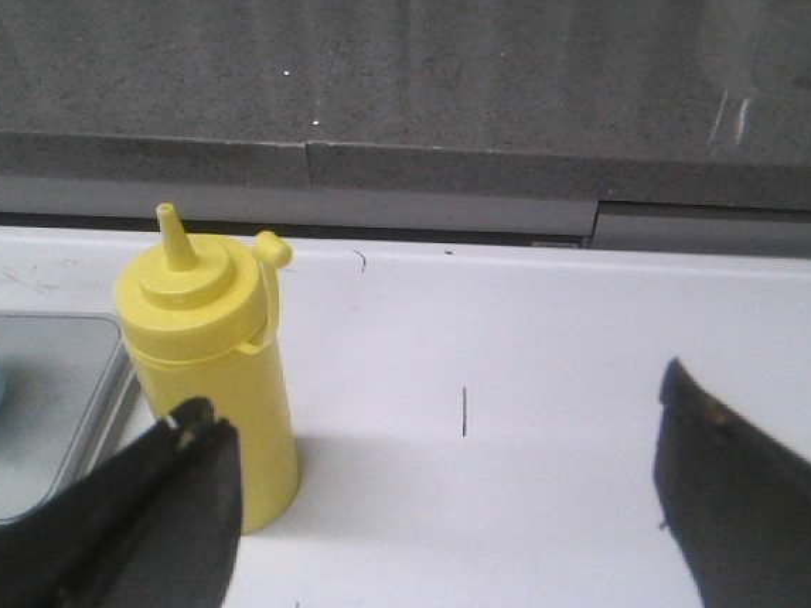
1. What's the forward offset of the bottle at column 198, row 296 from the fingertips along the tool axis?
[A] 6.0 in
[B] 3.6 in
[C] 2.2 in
A
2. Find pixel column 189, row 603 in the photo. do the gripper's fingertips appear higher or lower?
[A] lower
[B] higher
B
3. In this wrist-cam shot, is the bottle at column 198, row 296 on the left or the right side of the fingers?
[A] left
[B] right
A
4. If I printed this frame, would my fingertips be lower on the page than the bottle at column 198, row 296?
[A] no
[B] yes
B
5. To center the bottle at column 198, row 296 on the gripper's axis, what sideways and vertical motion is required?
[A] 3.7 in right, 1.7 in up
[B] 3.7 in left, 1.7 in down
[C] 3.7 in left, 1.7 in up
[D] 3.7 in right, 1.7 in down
B
